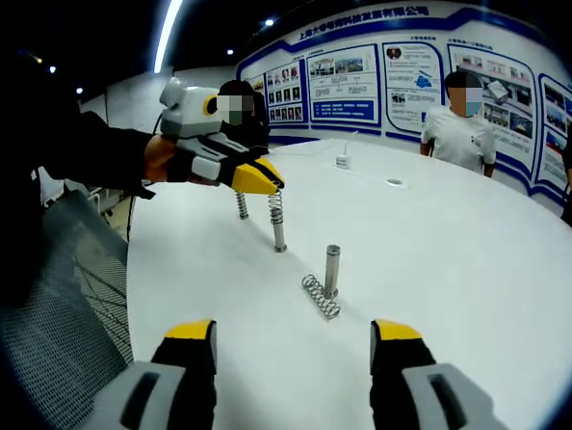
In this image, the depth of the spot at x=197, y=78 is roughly 3.562 metres.
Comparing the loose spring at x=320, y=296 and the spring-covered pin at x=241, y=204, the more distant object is the spring-covered pin.
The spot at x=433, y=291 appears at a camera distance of 0.167 metres.
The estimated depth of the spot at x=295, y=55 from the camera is 2.484 metres.
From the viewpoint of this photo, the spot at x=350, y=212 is 0.339 metres away.
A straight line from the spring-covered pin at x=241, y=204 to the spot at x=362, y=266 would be 0.218 metres long.
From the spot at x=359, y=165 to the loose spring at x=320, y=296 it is 0.539 metres.
